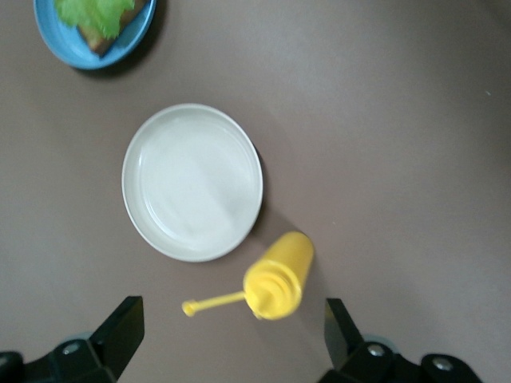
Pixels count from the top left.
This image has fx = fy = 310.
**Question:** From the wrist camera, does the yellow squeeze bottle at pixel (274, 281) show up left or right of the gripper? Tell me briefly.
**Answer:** Right, no doubt.

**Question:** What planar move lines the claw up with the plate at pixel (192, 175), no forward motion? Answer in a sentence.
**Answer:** Move 3 inches left and 2 inches up.

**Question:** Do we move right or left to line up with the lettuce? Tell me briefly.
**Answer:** Left for the lettuce.

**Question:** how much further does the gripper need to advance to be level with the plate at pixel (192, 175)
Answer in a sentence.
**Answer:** That'd be 10 inches.

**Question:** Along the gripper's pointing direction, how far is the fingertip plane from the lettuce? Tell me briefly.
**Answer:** 11 inches or so.

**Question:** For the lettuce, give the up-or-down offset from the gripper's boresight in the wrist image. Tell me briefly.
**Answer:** Around 10 inches up, I think.

